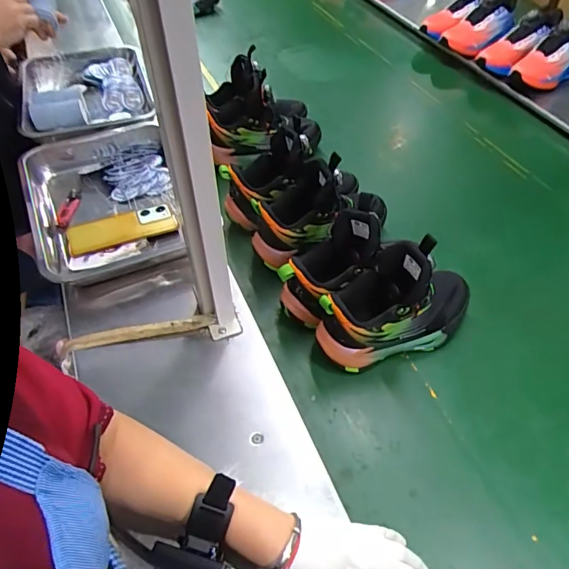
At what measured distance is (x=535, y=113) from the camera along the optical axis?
1031mm

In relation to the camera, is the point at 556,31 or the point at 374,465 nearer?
the point at 374,465

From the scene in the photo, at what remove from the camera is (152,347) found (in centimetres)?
60.4

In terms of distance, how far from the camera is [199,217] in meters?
0.52

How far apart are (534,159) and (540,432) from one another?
0.77m

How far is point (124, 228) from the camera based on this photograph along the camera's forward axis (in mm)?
732

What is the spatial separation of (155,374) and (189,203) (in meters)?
0.22

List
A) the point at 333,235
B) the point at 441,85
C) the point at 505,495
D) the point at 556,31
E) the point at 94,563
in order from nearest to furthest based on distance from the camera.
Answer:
the point at 94,563, the point at 505,495, the point at 333,235, the point at 556,31, the point at 441,85

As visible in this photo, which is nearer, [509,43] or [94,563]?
[94,563]

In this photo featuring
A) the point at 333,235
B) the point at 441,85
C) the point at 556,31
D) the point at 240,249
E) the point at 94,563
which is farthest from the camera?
the point at 441,85

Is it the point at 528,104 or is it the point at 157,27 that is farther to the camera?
the point at 528,104

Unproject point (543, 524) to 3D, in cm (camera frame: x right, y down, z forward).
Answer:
(28.2, 26.1, 48.8)

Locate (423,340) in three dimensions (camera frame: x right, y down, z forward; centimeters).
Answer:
(18.7, 7.6, 61.3)

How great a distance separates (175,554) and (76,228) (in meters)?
0.52

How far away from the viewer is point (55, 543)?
25.4 centimetres

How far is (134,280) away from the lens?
0.70 m

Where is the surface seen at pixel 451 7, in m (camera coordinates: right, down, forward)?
(0.444, -0.734, 1.217)

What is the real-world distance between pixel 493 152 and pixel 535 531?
72.3 cm

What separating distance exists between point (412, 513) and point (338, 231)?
350mm

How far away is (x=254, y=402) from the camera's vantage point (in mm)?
553

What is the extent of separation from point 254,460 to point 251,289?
270 mm

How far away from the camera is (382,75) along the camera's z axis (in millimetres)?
1129

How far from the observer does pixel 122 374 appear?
0.58 m
